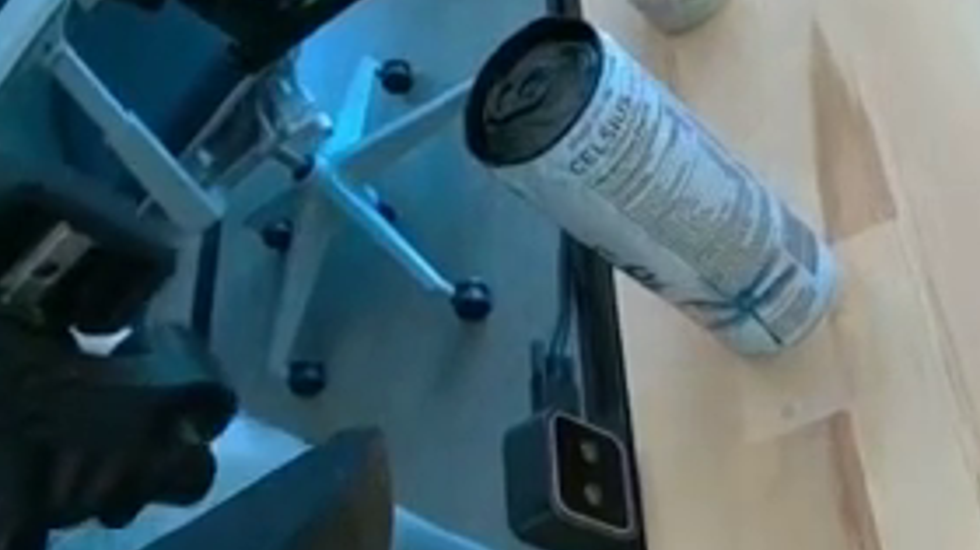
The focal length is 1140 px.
distance from camera to the white can located at x=586, y=134, in meters?

0.344

Let me know whether the white can located at x=586, y=134 exceeds 0.1 meters in width.

No.

